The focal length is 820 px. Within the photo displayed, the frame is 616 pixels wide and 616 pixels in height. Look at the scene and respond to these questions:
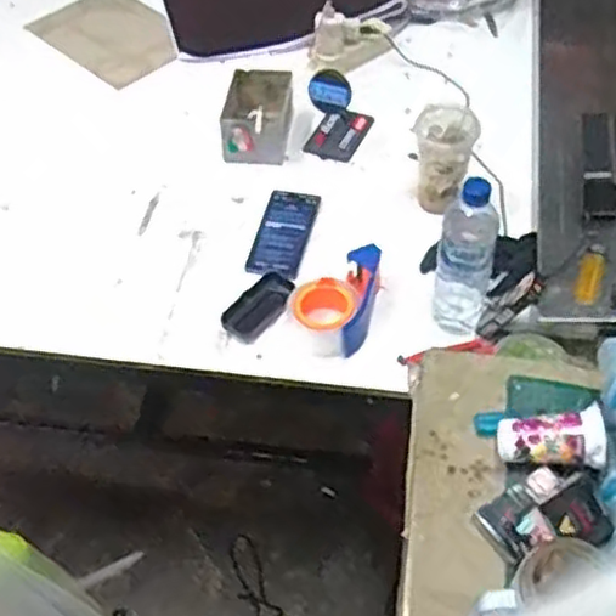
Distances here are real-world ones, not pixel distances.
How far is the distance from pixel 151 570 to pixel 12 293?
0.719m

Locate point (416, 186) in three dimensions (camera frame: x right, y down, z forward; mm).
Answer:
(163, -183, 1244)

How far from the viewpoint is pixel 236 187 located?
124.9cm

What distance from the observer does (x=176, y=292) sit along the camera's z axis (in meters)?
1.125

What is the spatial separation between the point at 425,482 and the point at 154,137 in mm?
775

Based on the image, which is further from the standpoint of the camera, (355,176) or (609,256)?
(355,176)

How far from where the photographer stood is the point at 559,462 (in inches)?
31.81

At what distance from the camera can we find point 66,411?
1.747 meters

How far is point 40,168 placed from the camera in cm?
130.3

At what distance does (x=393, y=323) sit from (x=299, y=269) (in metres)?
0.159

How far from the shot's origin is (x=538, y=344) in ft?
3.254

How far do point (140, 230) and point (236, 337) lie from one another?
256 millimetres

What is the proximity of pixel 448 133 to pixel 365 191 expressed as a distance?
15.9cm

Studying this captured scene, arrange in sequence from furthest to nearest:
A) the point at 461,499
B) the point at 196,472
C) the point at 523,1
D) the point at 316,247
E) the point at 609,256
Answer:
1. the point at 196,472
2. the point at 523,1
3. the point at 316,247
4. the point at 609,256
5. the point at 461,499

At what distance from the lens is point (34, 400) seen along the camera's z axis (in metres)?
1.739

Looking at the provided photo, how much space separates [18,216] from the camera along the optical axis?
1.234m

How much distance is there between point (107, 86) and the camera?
4.814 feet

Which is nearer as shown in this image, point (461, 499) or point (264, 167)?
point (461, 499)

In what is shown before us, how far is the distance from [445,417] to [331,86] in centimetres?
57.1

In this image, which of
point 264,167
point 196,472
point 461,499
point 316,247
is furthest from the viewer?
point 196,472

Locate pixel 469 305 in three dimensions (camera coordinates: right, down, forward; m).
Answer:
(0.208, -0.003, 1.060)

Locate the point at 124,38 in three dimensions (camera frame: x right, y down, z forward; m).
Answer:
(-0.337, -0.495, 1.505)

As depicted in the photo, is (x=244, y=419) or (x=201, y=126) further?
(x=244, y=419)
